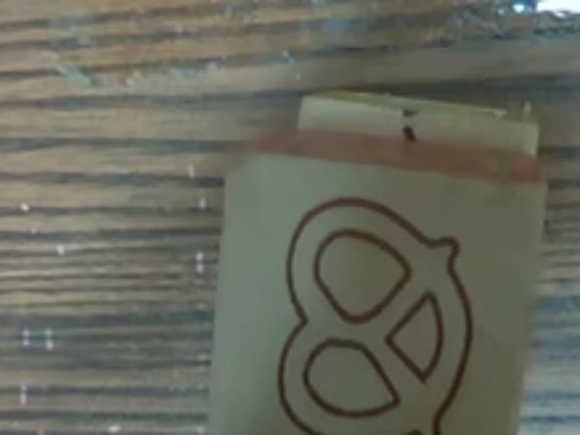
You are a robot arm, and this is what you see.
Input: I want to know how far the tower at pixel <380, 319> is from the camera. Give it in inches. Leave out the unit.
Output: 3.1
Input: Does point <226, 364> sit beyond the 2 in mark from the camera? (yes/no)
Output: Yes
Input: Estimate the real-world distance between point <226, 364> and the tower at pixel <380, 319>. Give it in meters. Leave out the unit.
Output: 0.015
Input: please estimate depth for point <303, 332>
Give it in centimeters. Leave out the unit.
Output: 8.0
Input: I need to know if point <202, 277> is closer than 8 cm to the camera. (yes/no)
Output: No
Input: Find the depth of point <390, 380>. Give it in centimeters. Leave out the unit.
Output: 7.9
